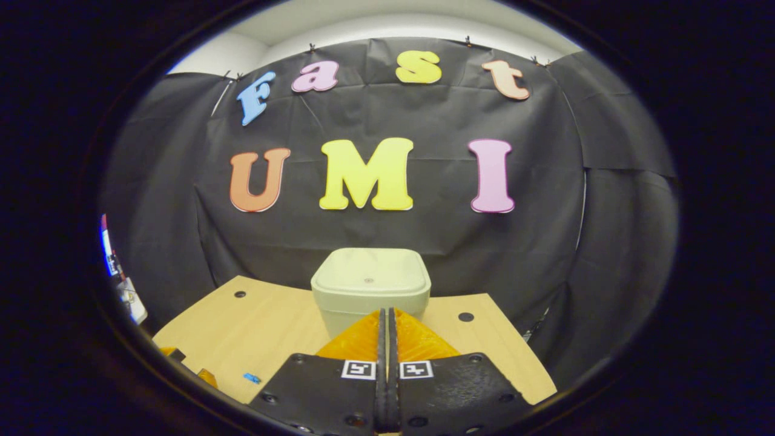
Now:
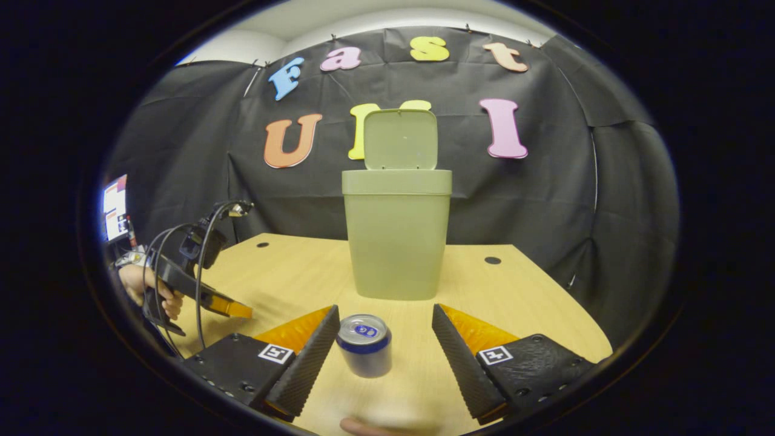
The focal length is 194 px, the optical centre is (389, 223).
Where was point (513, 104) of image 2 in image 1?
[507, 146]
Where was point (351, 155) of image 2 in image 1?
[322, 204]
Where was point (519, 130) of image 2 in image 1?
[509, 179]
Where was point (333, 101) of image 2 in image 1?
[303, 133]
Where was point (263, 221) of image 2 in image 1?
[236, 262]
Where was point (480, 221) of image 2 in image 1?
[456, 274]
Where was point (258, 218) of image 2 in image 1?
[231, 259]
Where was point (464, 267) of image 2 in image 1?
[436, 326]
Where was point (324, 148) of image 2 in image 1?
[293, 193]
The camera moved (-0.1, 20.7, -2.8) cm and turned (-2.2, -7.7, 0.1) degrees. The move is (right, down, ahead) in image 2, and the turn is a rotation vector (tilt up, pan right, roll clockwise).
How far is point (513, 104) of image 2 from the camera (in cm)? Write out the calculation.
In image 1: (507, 146)
Lens distortion: too large to triangulate
Depth by eye ~ 51.0 cm
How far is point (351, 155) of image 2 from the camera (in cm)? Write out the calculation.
In image 1: (322, 204)
Lens distortion: too large to triangulate
Depth by eye ~ 74.4 cm
